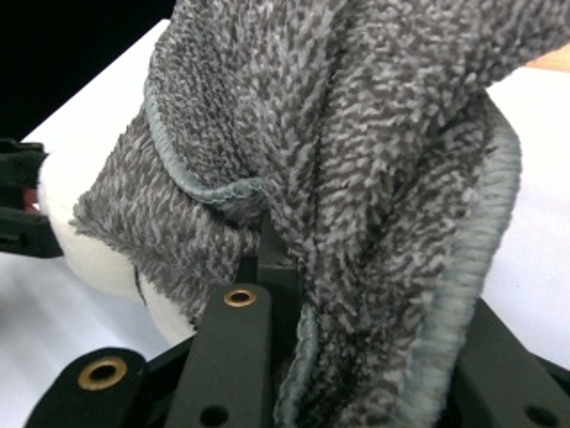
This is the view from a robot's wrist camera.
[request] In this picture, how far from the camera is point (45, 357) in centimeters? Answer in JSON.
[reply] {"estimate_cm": 29.4}
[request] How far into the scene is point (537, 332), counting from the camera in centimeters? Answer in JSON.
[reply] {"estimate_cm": 20.1}
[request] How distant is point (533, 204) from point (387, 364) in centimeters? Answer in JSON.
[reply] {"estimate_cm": 22.7}
